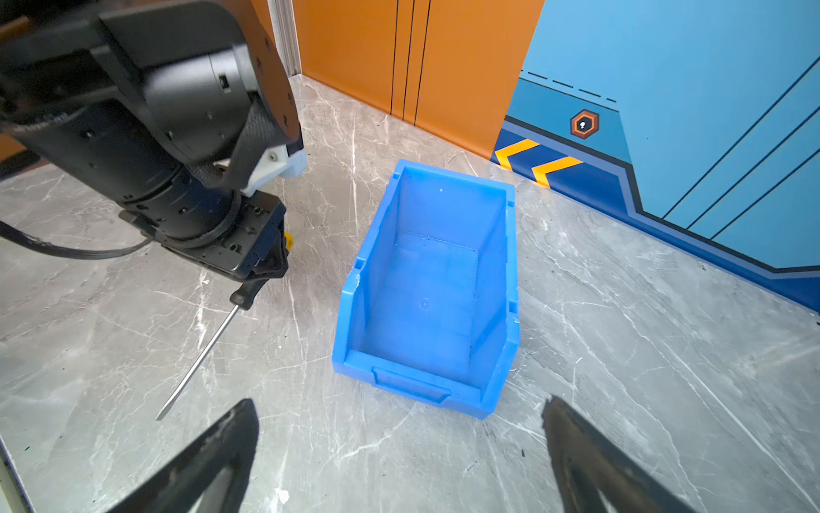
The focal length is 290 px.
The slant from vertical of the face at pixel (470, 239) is 6°.
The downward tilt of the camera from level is 50°.
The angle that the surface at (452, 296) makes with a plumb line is 87°.
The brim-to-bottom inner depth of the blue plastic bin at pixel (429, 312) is 0.109 m.
